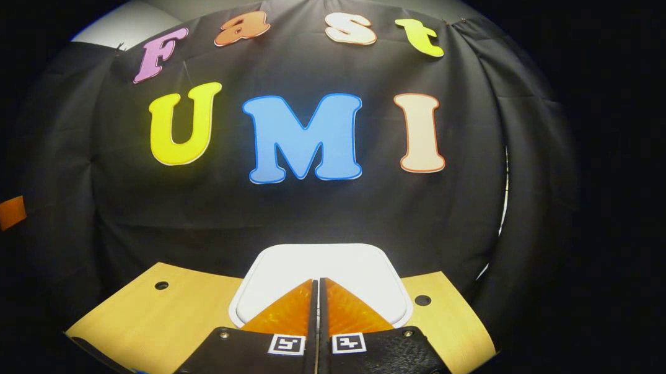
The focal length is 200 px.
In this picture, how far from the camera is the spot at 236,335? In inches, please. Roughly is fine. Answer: The spot at 236,335 sits about 2in away.
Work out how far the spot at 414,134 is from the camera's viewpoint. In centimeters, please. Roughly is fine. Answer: The camera is 56cm from the spot at 414,134.
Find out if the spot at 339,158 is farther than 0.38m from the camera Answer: Yes.
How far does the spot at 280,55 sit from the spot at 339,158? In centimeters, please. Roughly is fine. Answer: roughly 42cm
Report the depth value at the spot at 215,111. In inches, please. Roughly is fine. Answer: The camera is 18in from the spot at 215,111.
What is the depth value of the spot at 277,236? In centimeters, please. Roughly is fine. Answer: 55cm.
